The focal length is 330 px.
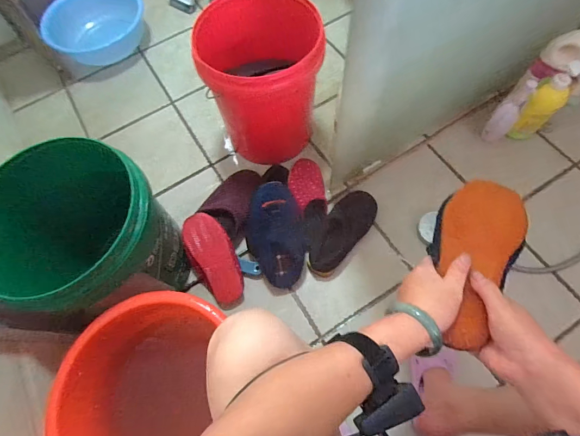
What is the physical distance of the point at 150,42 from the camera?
3.937ft

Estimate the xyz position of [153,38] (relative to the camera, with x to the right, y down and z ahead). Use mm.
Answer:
(-519, -681, 1204)

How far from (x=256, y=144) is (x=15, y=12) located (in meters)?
0.834

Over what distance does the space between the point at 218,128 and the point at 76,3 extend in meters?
0.732

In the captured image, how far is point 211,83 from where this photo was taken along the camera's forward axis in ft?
2.403

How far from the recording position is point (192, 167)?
0.995 metres

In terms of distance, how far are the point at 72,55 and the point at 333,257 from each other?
113.9 centimetres

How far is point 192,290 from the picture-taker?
84.8 centimetres

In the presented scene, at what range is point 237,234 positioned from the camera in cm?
86.2

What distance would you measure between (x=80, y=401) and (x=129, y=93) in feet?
3.255

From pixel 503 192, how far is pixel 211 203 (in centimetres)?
63.7

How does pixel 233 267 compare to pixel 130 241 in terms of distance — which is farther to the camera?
pixel 233 267

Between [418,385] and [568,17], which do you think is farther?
[568,17]

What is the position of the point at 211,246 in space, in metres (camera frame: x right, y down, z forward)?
(-0.201, 0.073, 0.825)

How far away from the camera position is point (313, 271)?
33.98 inches

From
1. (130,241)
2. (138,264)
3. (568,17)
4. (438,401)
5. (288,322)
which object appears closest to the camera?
(130,241)

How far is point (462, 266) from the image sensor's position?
415 mm

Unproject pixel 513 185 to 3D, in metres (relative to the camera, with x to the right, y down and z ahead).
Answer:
(0.630, -0.093, 0.944)

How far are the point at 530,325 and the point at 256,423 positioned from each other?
11.60 inches

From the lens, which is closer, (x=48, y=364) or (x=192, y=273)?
(x=48, y=364)

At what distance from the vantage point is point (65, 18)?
1143 millimetres

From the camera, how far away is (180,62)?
115.2cm

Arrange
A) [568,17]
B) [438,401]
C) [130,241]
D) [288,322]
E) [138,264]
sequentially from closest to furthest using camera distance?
[130,241], [138,264], [438,401], [288,322], [568,17]
